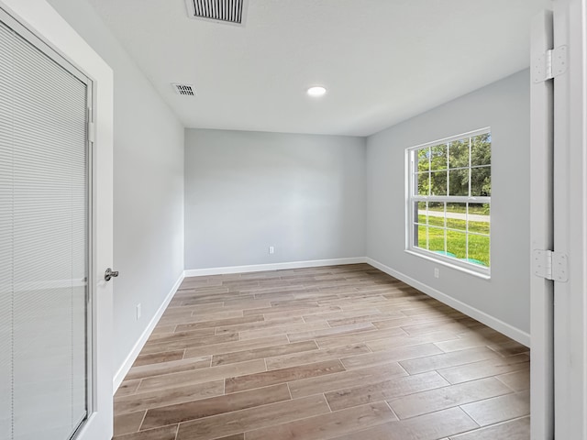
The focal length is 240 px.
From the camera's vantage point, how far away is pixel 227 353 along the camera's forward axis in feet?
6.82

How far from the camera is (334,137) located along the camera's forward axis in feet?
15.2

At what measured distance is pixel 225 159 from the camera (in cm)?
416

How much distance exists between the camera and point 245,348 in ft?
7.04

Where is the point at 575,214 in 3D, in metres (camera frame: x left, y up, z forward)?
(-0.96, 0.02, 0.83)

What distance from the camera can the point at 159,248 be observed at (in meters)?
2.68

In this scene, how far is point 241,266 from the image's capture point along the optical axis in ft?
14.2

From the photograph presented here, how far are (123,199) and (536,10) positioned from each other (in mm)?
2937

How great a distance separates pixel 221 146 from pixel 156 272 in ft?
7.85

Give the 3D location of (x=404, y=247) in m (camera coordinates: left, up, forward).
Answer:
(-1.74, -0.44, 3.80)

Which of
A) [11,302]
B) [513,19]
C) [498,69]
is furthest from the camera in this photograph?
[498,69]

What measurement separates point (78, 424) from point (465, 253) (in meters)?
3.54

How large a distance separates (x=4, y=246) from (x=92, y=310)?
1.77 feet

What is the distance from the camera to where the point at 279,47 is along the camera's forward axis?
72.7 inches

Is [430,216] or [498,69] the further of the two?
[430,216]

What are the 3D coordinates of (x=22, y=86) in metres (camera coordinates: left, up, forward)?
(0.91, 0.45, 0.82)

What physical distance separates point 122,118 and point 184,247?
2.67m

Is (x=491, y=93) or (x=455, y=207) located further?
(x=455, y=207)

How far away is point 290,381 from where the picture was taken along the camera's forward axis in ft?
5.74

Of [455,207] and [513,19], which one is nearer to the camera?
[513,19]

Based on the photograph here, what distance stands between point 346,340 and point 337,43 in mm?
2474

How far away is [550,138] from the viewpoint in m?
0.90

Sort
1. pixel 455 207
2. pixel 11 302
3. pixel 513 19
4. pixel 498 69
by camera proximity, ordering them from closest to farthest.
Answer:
pixel 11 302, pixel 513 19, pixel 498 69, pixel 455 207
